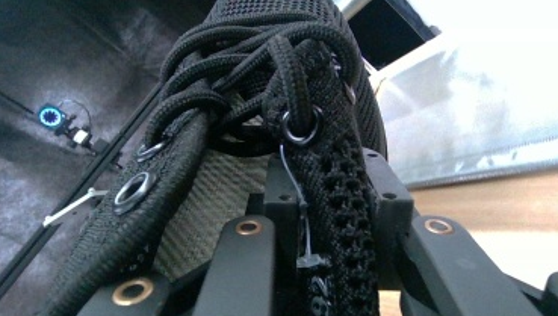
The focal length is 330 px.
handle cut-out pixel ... No handle cut-out visible
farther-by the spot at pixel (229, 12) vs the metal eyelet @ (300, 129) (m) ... 0.046
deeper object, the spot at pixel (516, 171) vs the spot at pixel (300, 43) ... spot at pixel (516, 171)
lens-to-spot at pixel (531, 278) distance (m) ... 0.209
